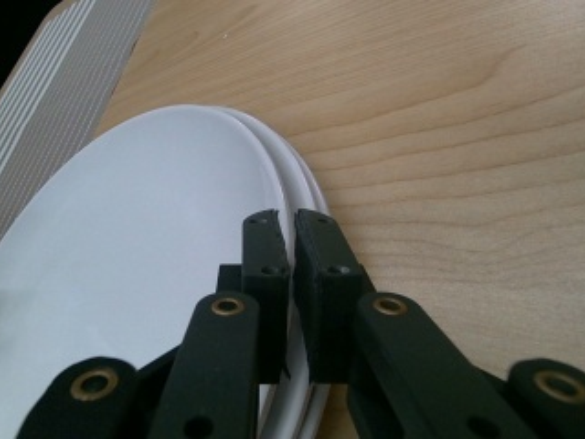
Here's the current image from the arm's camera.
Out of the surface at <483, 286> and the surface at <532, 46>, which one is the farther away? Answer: surface at <532, 46>
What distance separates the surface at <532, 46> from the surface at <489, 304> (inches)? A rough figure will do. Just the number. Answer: 4
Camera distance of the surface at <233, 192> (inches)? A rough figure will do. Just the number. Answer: 6
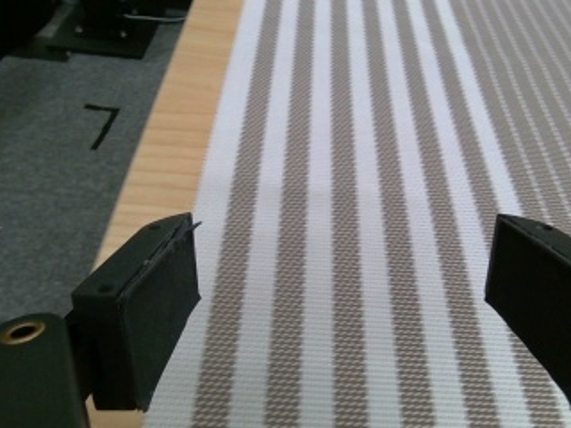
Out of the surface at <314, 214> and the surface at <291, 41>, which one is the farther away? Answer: surface at <291, 41>
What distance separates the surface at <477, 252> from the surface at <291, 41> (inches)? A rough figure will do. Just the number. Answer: 7
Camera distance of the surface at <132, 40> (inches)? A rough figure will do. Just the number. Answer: 50
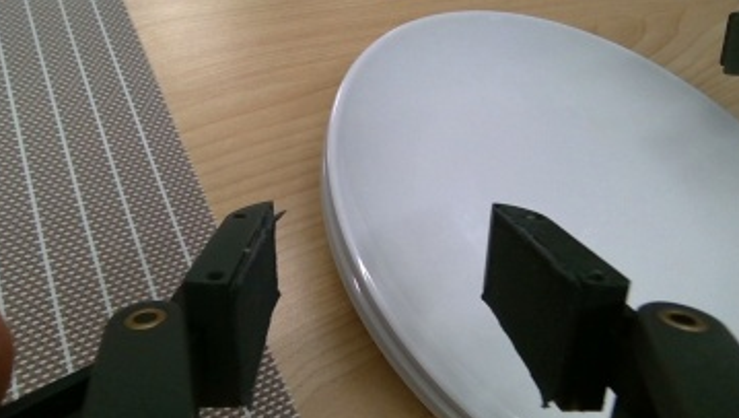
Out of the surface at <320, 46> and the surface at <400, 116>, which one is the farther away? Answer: surface at <320, 46>
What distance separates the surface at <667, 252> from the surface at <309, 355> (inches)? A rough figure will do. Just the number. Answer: 6
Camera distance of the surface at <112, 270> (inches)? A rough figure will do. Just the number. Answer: 5
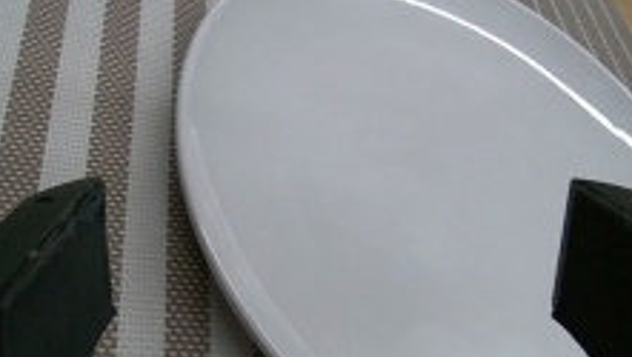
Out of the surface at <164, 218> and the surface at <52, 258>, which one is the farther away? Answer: surface at <164, 218>
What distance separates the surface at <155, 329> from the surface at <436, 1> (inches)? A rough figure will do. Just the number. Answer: 7
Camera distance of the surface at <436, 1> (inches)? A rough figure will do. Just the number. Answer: 10
